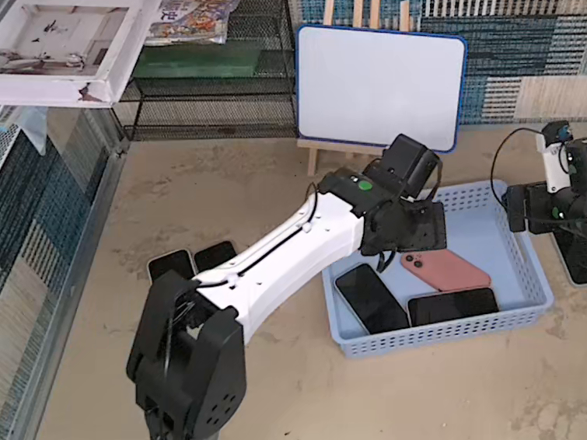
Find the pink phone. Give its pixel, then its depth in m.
(445, 270), 1.003 m
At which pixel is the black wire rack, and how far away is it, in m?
(239, 86), 1.171 m
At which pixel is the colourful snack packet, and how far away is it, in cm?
(192, 14), 86.4 cm
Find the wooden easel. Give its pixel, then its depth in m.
(315, 147), 1.105 m
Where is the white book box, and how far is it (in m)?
(75, 32), 0.767 m
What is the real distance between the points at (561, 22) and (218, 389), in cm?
89.9
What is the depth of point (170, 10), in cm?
87.2
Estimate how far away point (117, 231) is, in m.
1.093
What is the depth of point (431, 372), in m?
0.919
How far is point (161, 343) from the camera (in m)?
0.505
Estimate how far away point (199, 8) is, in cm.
88.1
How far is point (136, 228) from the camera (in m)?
1.092
